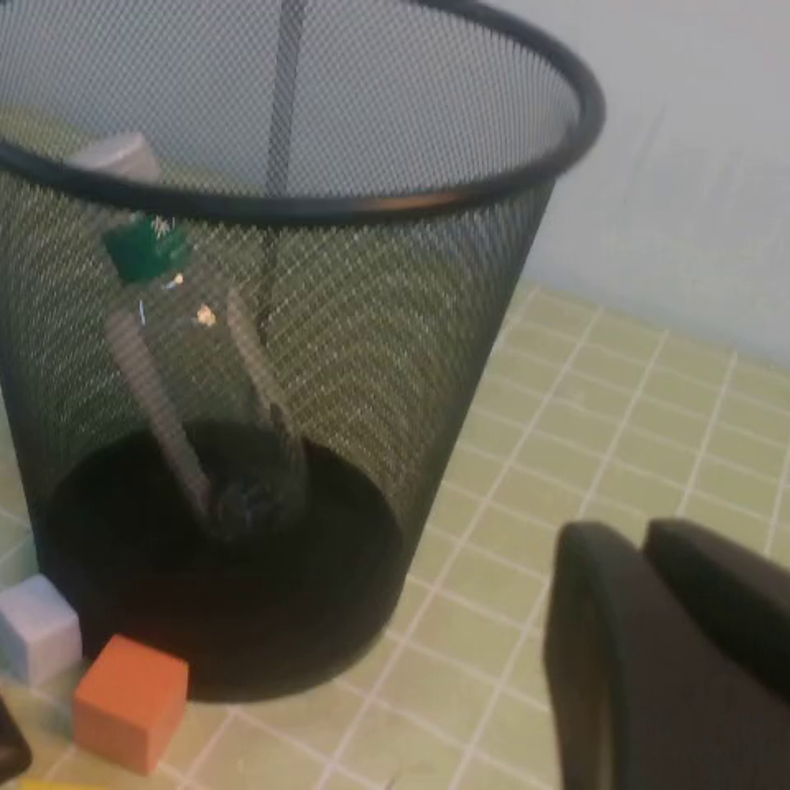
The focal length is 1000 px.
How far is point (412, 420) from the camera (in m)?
0.383
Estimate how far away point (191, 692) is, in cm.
45.0
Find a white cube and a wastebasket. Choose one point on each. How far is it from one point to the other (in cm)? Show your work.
White cube: at (38, 626), depth ≈ 44.0 cm
Wastebasket: at (364, 155), depth ≈ 45.7 cm
Difference across the image ≈ 25.6 cm
Depth difference = 45.7 − 44.0 = 1.7 cm
Total distance = √(difference across the image² + depth difference²) = √(25.6² + 1.7²) = 25.7 cm
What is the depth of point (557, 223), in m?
0.750
